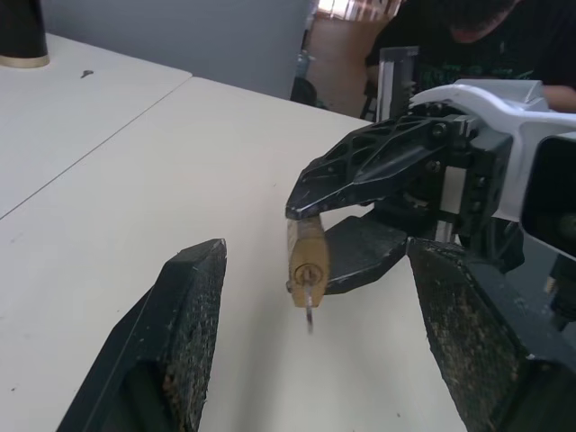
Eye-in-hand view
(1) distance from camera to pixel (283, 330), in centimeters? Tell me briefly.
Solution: In camera coordinates, pixel (283, 330) has a depth of 23.2 cm.
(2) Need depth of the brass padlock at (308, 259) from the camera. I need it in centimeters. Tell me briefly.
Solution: Looking through the camera, the brass padlock at (308, 259) is about 10.9 cm away.
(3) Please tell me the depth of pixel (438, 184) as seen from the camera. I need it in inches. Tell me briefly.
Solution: Pixel (438, 184) lies at roughly 5.5 in from the camera.
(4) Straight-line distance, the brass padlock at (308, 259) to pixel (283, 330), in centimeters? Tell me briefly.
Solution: A string stretched from the brass padlock at (308, 259) to pixel (283, 330) would measure 13.8 cm.
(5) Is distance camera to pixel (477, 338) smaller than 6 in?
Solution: yep
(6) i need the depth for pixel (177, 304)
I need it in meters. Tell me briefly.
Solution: In this image, the depth of pixel (177, 304) is roughly 0.066 m.
